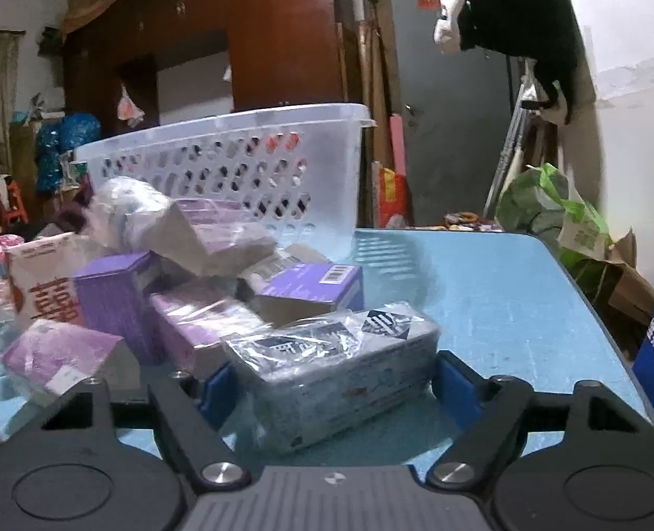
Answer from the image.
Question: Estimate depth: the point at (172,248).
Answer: 0.6 ft.

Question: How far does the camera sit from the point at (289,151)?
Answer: 1.0 ft.

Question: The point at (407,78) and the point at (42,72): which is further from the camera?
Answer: The point at (42,72).

